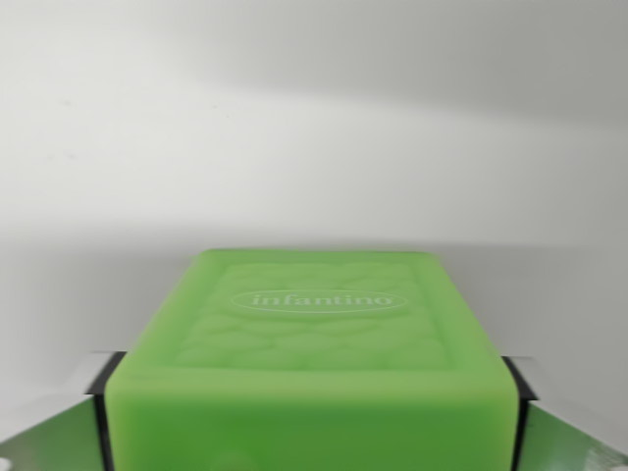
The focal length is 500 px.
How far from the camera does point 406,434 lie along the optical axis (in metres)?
0.074

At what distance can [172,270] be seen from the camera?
4.53 inches

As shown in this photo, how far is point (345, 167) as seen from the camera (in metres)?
0.109

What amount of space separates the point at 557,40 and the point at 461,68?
0.78 inches

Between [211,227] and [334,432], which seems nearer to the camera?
[334,432]

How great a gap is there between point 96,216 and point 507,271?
0.309 feet

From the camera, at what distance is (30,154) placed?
107 mm

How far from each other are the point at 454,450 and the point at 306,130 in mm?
67

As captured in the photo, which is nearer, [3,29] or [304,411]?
[304,411]

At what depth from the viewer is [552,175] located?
0.360 ft

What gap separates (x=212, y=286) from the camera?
10.3 centimetres

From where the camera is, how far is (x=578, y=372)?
12.4 centimetres

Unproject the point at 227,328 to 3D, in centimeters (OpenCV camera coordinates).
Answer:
(-1.7, 1.6, 8.8)

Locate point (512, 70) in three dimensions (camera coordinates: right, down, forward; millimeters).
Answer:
(39, -35, 103)

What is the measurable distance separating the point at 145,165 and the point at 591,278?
104mm

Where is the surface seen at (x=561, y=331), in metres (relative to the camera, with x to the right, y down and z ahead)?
(0.058, 0.023, 0.121)

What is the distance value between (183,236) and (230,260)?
12 millimetres

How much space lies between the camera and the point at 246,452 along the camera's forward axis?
2.95 inches

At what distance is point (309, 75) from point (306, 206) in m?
0.028

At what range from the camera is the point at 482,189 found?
4.35 inches
